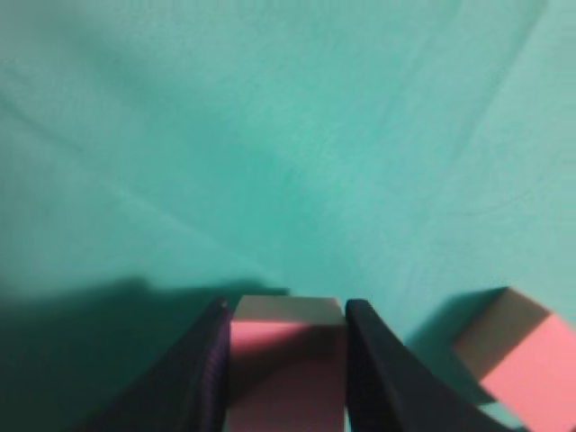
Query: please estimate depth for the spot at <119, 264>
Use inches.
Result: 6.5 in.
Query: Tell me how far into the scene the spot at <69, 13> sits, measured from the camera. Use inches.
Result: 6.3 in.
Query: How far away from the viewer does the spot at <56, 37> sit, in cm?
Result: 16.2 cm.
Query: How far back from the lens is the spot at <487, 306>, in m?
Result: 0.158 m.
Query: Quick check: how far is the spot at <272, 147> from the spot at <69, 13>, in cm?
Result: 8.8 cm.
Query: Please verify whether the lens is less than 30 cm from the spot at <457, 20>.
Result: Yes.
